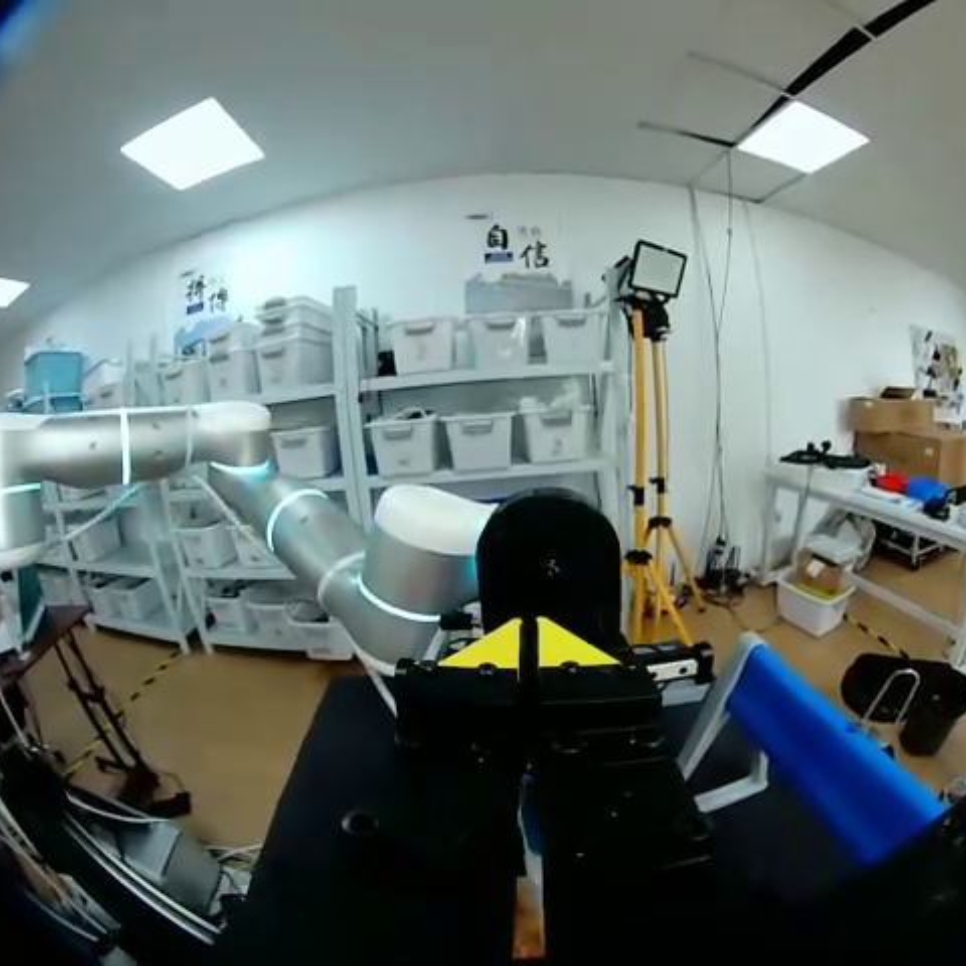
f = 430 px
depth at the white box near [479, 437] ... 1.7 meters
